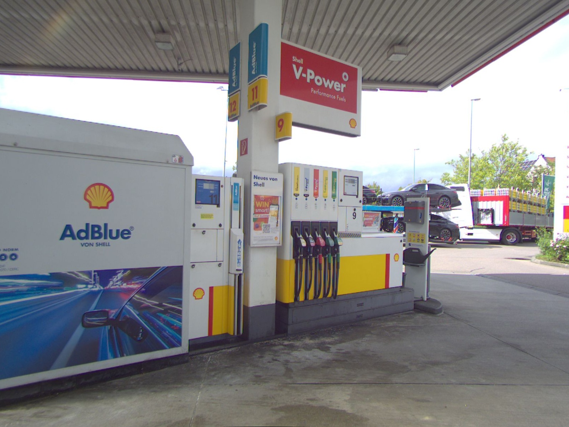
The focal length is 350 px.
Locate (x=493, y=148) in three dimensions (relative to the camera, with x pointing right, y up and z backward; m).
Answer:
(35.83, 10.76, -62.15)

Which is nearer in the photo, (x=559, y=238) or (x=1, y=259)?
(x=1, y=259)

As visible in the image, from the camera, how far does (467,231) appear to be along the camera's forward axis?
2427 centimetres

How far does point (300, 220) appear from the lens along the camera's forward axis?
454 cm

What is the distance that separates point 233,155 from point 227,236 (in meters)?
0.93

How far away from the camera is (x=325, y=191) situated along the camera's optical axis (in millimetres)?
4839

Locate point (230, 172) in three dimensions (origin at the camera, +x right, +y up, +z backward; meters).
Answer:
(-0.69, 0.50, -4.43)

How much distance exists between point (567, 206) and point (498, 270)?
6.89 m

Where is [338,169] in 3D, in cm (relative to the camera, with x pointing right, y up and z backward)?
(75, 58, -493)

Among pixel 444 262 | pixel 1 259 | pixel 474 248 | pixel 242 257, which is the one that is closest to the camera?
pixel 1 259

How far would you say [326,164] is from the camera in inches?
189

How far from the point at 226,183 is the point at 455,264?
1096 centimetres

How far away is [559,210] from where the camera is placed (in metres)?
15.5

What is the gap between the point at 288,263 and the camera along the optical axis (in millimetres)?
4421

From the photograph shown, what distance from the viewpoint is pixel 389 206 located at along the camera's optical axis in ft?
68.1

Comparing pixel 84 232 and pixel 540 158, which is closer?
pixel 84 232

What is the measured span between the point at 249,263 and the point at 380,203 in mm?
17631

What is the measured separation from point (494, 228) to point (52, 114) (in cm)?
2657

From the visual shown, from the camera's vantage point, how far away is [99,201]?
10.1 ft

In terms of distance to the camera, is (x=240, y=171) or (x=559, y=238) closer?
(x=240, y=171)

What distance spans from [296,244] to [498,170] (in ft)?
218

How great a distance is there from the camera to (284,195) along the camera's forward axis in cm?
441

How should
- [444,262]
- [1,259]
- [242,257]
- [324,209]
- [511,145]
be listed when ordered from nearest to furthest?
[1,259] < [242,257] < [324,209] < [444,262] < [511,145]
